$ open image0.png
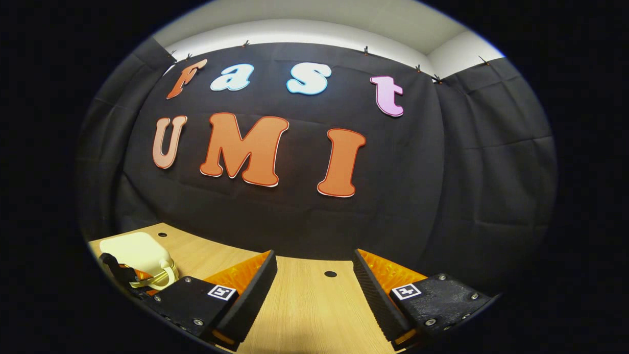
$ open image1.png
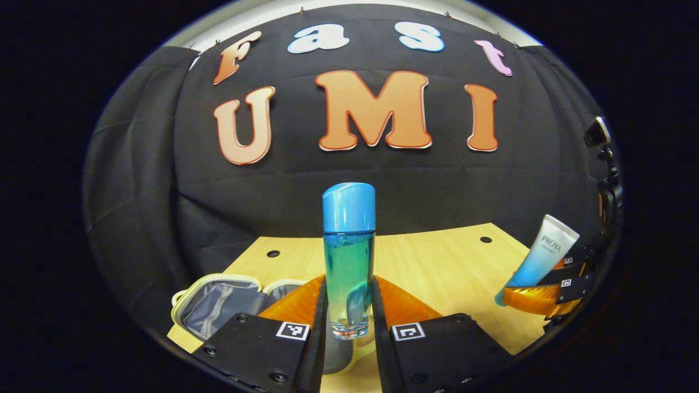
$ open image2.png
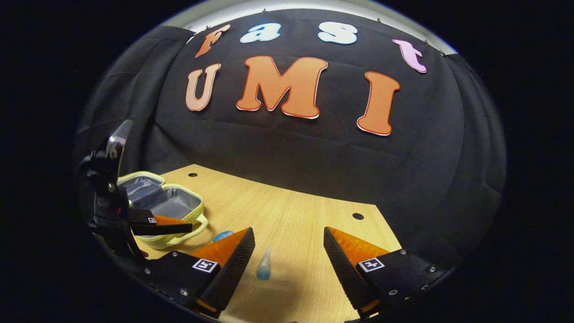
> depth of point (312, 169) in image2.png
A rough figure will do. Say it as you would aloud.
Sixty-two centimetres
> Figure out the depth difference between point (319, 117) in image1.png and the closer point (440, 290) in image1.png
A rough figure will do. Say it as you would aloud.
Fifteen centimetres
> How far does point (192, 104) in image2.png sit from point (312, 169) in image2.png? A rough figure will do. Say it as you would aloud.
Seventy-six centimetres
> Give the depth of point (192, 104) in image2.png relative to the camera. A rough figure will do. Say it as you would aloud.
Sixty-five centimetres
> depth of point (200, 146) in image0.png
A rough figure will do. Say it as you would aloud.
Fifty-nine centimetres
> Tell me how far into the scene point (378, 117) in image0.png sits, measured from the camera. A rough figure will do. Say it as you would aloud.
Sixty-seven centimetres
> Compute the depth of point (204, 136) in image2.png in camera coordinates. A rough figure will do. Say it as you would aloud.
Sixty-nine centimetres
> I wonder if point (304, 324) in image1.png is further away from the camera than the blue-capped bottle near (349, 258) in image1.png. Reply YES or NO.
NO
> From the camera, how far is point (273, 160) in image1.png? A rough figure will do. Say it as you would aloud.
Sixty-one centimetres
